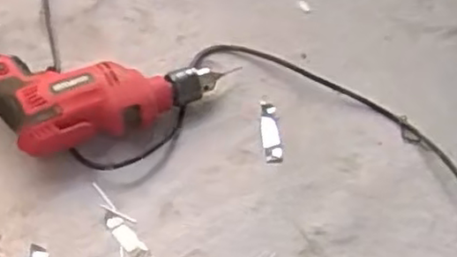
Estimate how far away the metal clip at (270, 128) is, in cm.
78.1
